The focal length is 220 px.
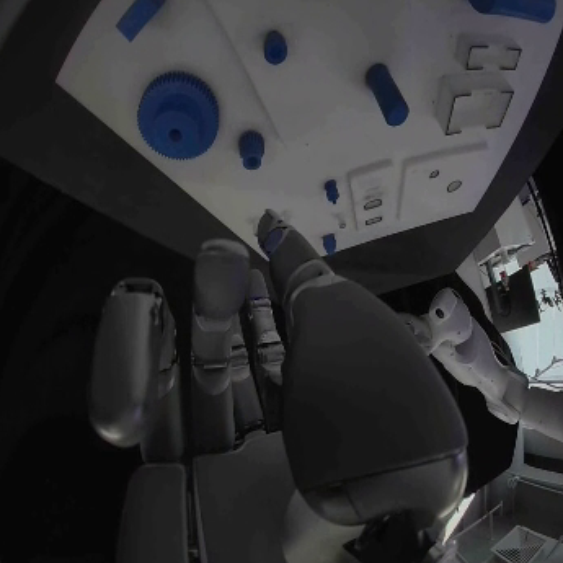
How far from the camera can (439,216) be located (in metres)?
0.30

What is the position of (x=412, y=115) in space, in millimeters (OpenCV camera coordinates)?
(115, -125, 156)

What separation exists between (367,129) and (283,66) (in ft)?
0.32

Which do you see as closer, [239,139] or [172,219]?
[239,139]

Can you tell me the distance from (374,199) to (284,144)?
141mm

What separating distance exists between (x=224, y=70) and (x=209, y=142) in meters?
0.05

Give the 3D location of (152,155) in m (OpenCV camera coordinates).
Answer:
(-0.118, -0.092, 0.170)

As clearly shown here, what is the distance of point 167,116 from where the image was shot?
0.412ft

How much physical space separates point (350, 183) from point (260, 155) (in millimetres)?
113

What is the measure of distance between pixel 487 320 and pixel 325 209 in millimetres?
1698

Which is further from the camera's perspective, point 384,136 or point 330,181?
point 330,181

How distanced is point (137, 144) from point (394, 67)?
0.21 metres

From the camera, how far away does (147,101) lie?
0.12 metres

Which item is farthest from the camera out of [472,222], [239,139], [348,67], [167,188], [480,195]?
[472,222]

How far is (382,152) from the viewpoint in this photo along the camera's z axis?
0.20 m

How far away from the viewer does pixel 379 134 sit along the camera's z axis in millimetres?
179

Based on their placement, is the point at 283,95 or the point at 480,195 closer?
the point at 283,95

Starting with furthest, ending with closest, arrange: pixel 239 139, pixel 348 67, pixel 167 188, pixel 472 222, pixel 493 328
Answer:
pixel 493 328, pixel 472 222, pixel 167 188, pixel 239 139, pixel 348 67

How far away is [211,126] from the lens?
0.486 feet

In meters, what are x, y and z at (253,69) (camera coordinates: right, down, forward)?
(-0.020, -0.108, 0.116)

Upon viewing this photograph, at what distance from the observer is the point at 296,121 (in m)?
0.15

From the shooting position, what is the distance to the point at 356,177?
0.725 ft

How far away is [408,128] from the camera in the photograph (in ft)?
0.56
